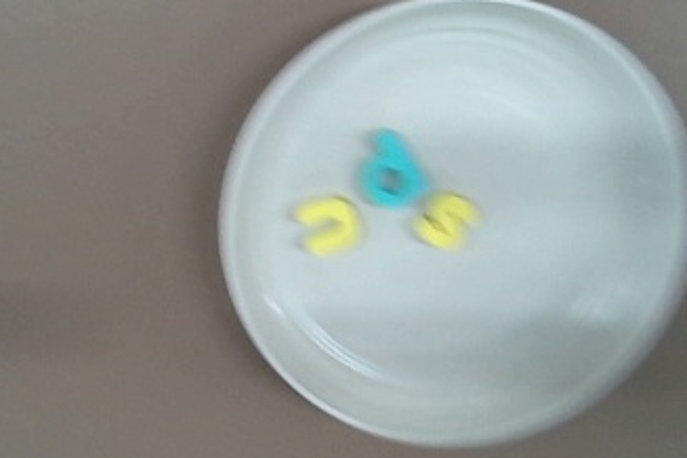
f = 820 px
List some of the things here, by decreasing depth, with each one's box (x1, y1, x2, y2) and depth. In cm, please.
yellow letter: [296, 195, 361, 256], 35.9 cm
yellow letter: [414, 193, 479, 250], 35.6 cm
blue letter: [359, 130, 429, 208], 35.5 cm

